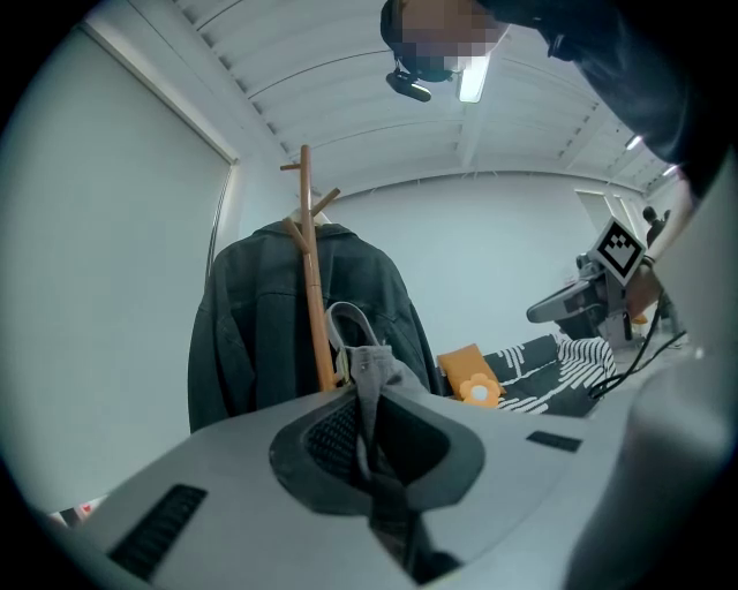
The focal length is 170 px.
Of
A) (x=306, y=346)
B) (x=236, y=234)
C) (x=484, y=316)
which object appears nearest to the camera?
(x=306, y=346)

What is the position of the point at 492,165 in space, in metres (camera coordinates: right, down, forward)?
(1.630, -1.738, 1.672)

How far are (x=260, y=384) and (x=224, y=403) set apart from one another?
8.5 centimetres

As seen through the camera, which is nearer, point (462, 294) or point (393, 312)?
point (393, 312)

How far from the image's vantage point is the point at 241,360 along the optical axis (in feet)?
0.904

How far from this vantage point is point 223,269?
0.316 m

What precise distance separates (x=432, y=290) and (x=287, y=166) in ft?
5.341

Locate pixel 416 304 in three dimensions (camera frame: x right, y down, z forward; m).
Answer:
(0.494, 0.082, 1.758)

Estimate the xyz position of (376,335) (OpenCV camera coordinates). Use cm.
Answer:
(1.7, 9.1, 40.0)

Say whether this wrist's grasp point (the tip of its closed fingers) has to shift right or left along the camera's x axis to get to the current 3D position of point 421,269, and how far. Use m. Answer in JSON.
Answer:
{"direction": "right", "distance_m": 0.553}

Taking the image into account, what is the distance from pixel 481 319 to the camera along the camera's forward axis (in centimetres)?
160.5

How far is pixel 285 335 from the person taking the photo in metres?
0.323

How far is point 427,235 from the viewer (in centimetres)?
185.1

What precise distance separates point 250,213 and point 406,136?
1753 millimetres

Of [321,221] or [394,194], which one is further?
[394,194]

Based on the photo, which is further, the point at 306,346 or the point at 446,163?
the point at 446,163

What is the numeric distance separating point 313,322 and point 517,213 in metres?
2.618

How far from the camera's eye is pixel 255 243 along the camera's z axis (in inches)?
14.11

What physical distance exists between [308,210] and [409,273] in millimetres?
1535

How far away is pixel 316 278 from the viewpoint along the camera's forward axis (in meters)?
0.373

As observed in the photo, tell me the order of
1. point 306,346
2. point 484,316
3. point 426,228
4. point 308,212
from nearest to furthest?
point 306,346 → point 308,212 → point 484,316 → point 426,228

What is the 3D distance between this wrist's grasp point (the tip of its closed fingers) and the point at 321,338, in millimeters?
260

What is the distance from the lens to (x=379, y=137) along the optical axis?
1467 millimetres

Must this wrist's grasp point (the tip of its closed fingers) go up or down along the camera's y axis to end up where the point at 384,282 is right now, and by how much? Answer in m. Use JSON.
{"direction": "up", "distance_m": 0.090}

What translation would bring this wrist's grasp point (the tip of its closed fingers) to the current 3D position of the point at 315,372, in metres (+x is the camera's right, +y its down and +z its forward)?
(-0.121, 0.107, 0.231)

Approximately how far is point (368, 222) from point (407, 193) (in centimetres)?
64.9

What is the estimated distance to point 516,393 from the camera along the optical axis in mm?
1048
